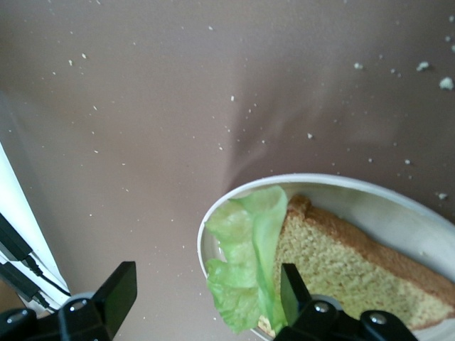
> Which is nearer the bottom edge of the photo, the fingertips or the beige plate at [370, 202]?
the fingertips
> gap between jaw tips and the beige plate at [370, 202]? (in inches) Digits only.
3.9
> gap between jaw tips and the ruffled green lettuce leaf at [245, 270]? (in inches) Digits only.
1.1
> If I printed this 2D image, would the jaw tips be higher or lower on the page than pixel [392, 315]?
higher
